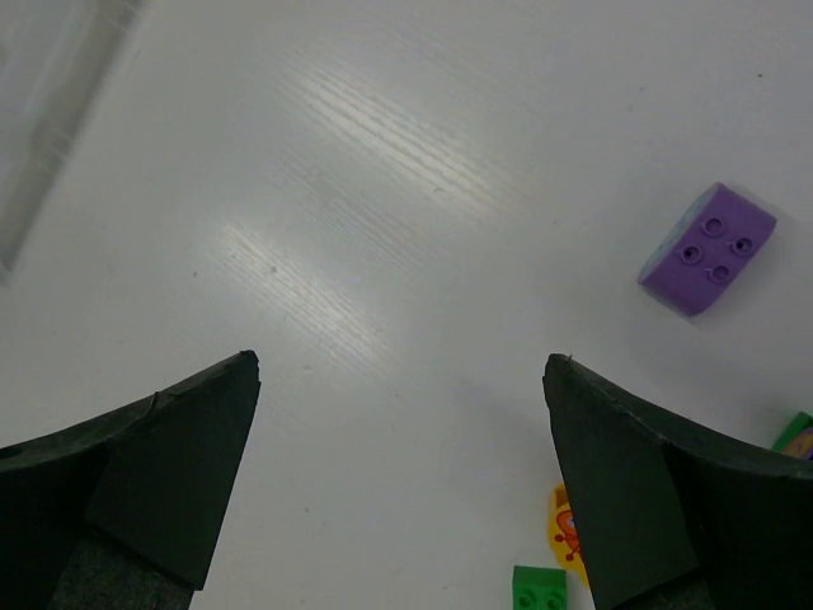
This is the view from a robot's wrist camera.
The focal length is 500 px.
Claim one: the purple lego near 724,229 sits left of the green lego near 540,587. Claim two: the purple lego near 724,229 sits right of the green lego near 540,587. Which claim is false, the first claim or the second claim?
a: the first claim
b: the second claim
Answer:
a
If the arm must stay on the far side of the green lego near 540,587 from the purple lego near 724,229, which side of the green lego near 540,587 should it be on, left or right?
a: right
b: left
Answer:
b
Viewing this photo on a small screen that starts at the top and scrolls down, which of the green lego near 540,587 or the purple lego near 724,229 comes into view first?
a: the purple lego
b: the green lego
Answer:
a
